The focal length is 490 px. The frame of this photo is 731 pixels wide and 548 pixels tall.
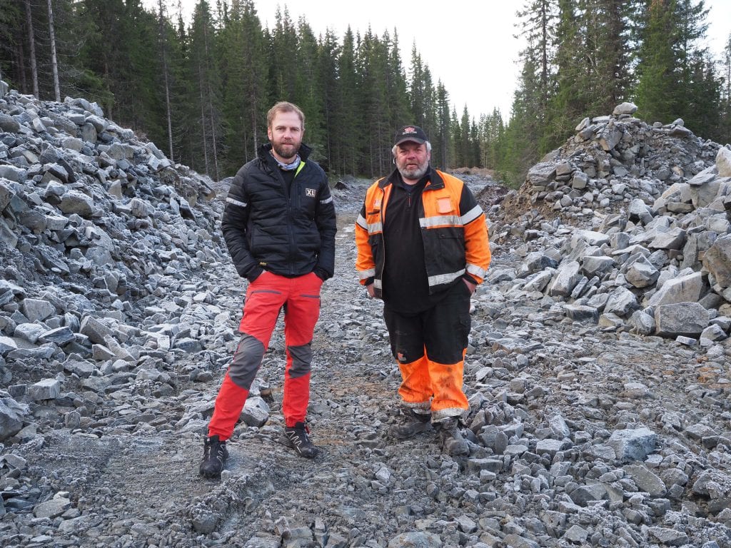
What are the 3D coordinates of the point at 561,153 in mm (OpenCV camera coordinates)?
(6757, -4172, 16953)

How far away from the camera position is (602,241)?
32.0 ft

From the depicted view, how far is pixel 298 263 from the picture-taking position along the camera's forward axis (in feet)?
12.8

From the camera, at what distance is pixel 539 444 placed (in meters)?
4.01

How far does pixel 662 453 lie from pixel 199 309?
7072 mm

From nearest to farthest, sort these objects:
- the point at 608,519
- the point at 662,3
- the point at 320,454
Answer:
the point at 608,519 → the point at 320,454 → the point at 662,3

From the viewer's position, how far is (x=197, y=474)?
11.7ft

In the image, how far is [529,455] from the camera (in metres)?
3.87

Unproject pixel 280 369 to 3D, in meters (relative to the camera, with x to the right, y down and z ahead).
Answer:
(-1.07, 1.20, 6.18)

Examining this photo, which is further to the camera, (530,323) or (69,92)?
(69,92)

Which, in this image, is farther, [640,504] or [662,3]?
[662,3]

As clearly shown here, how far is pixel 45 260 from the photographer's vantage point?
24.7 ft

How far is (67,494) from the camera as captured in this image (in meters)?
3.30

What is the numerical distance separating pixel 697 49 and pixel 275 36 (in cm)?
4152

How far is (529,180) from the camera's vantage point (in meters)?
15.8

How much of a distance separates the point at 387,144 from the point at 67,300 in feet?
180

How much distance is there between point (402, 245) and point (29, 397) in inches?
152

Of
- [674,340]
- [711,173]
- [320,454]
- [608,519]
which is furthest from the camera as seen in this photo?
[711,173]

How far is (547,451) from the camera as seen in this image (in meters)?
3.94

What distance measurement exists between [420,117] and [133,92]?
155 feet

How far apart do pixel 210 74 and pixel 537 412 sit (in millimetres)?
41310

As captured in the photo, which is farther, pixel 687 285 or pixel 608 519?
pixel 687 285

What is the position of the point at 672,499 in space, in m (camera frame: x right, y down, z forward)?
(2.13, 1.56, 3.41)
